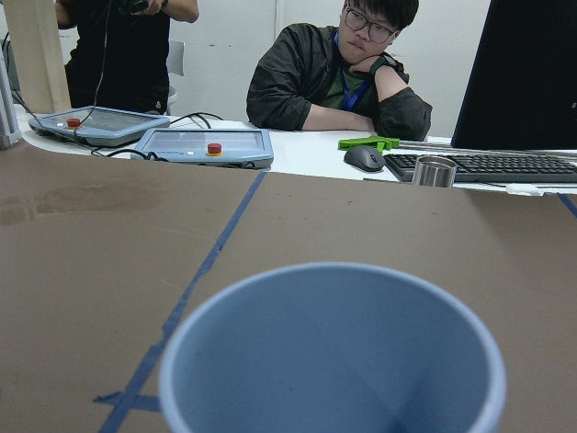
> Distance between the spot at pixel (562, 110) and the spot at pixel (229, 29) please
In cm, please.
roughly 203.8 centimetres
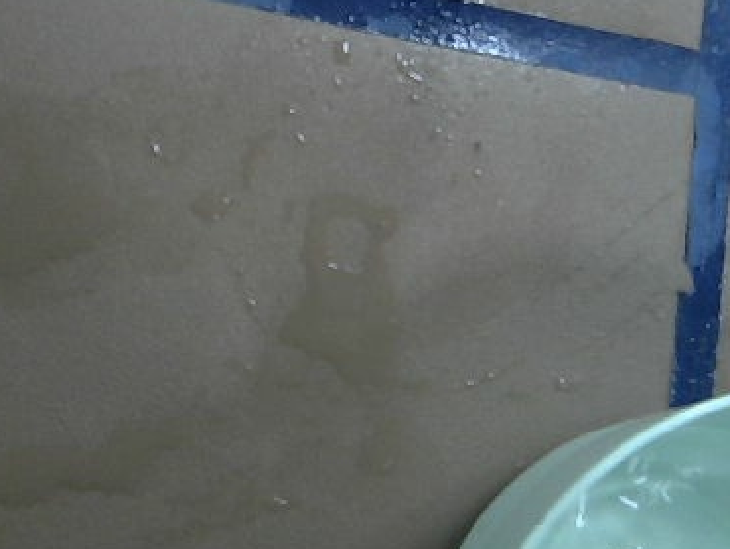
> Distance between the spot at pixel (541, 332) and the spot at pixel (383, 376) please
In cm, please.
roughly 3.3 centimetres
